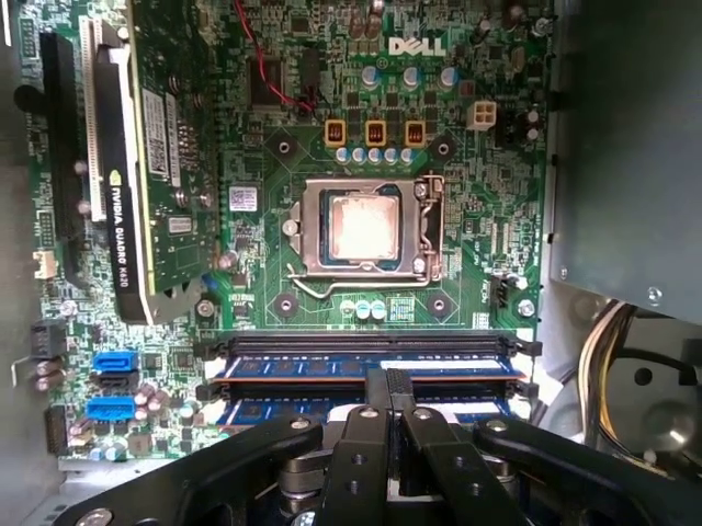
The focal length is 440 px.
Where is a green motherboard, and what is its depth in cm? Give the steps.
Position in the image: (362, 194)
Opposite edges: (35, 212), (541, 212)
Apparent size = 541 - 35 = 506 px
Physical size ≈ 24.3 cm
Distance = focal length × physical size / apparent size = 440 × 24.3 / 506 = 21.1 cm
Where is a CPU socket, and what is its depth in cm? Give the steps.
Position in the image: (354, 230)
Opposite edges: (290, 239), (441, 233)
Apparent size = √((441 - 290)² + (239 - 233)²) = 151 px
Physical size ≈ 7.2 cm
Distance = focal length × physical size / apparent size = 440 × 7.2 / 151 = 21.0 cm
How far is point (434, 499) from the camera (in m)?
0.09
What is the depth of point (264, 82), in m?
0.20
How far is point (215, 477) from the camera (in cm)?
9.0
